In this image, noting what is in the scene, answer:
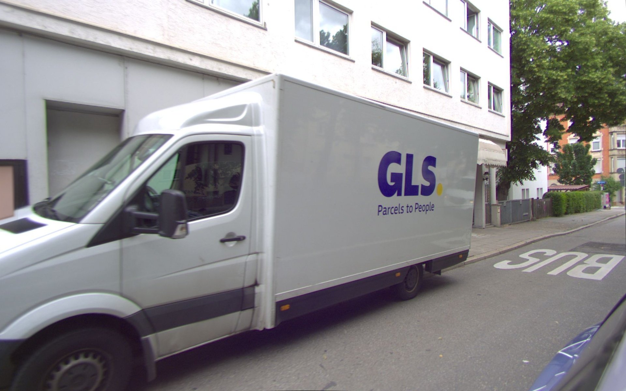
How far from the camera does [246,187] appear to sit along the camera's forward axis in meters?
3.06

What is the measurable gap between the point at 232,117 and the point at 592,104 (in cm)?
2482

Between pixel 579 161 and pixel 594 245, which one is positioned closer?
pixel 594 245

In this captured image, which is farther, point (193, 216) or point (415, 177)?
point (415, 177)

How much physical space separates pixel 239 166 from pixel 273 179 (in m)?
0.34

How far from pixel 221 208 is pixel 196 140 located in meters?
0.63

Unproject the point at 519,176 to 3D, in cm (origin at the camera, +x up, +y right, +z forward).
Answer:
(101, 1442, 2219)

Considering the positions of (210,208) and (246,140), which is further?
(246,140)

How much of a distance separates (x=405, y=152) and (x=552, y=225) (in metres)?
16.1

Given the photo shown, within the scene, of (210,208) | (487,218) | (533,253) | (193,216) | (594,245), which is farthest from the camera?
(487,218)

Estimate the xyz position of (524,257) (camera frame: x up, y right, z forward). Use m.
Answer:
(-1.63, 5.58, 8.39)

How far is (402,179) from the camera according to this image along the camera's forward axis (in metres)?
4.41

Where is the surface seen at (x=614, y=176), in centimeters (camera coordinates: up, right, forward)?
(205, 4211, 4463)

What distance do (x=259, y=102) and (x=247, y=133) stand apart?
0.35 meters

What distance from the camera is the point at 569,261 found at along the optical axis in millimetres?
7642

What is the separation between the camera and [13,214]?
2.58m

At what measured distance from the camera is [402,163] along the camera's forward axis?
4431mm

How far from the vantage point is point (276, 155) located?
309cm

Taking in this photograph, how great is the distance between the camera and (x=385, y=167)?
416 cm

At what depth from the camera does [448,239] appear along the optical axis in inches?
215

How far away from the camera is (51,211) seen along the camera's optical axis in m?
2.42

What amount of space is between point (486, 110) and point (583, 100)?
9.55 m

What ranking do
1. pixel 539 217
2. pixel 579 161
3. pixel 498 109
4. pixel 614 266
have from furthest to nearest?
pixel 579 161
pixel 539 217
pixel 498 109
pixel 614 266
